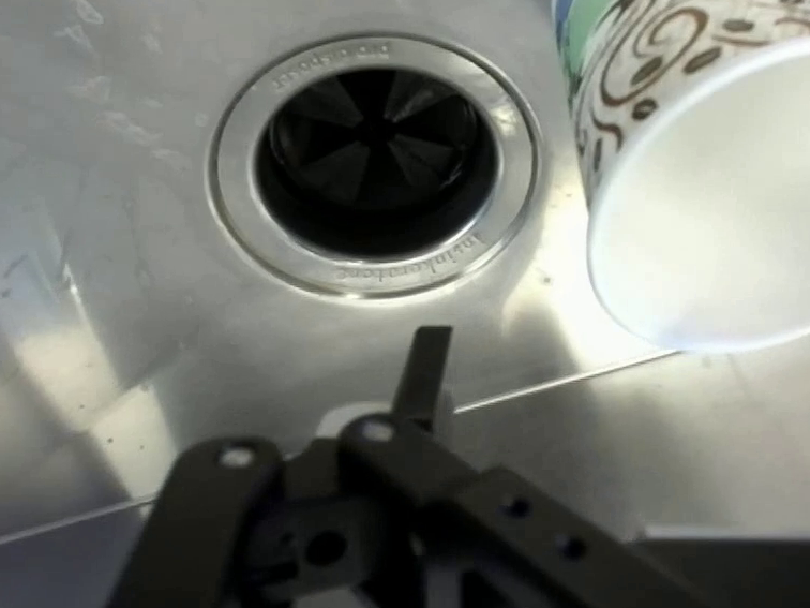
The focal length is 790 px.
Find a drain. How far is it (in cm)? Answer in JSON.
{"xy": [372, 172], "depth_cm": 32.1}
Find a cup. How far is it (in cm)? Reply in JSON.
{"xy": [777, 129], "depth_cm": 16.3}
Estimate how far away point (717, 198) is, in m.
0.174
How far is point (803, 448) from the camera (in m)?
0.351
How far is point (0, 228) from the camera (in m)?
0.271
